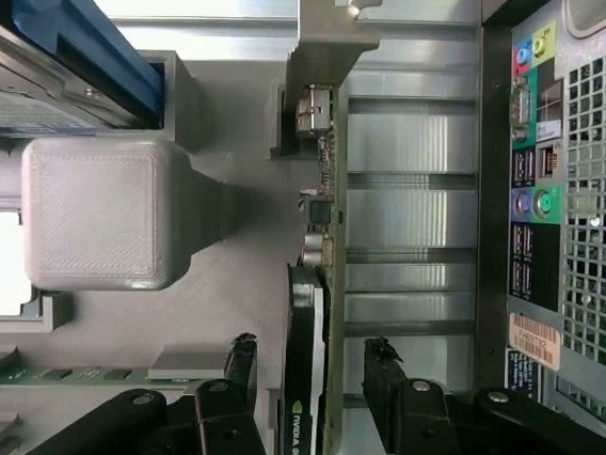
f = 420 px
### distance camera the point at <160, 125>
Somewhere near 178 mm.

### Between the point at <595, 427> and the point at <112, 52>, what's the distance?
I get 224 mm.

### Range to the point at <505, 377>?
The depth is 215 mm.

### i need the depth for the point at <569, 107>
It's roughly 168 mm from the lens.

### Hey, which is nearer the camera, the point at <112, 52> or the point at <331, 411>?
I'd say the point at <112, 52>.

### Please report the distance between the lens and the point at <308, 79>.
126 mm or so.

### please estimate depth for the point at <595, 427>
Close to 168 mm.

### How far are the point at <308, 79> and the point at <160, 125> from each other?
Best guess: 81 mm.

